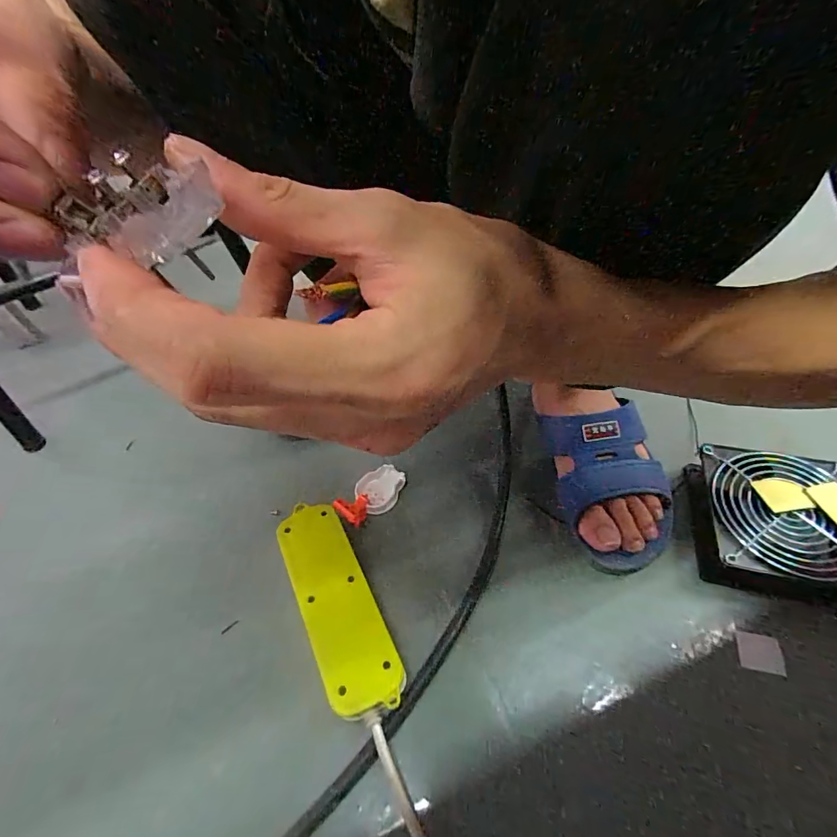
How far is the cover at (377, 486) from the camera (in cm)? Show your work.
Edge pixels: (366, 506), (406, 477)
Actual size ≈ 4.9 cm
Apparent size = √((406 - 366)² + (506 - 477)²) = 49 px
Focal length ≈ 430 px
Depth = focal length · actual size / apparent size = 430 · 4.9 / 49 = 43.0 cm
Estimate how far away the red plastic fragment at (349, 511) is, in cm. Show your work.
Edge pixels: (331, 505), (368, 504)
Actual size ≈ 3.5 cm
Apparent size = √((368 - 331)² + (505 - 504)²) = 37 px
Depth = focal length · actual size / apparent size = 430 · 3.5 / 37 = 40.7 cm
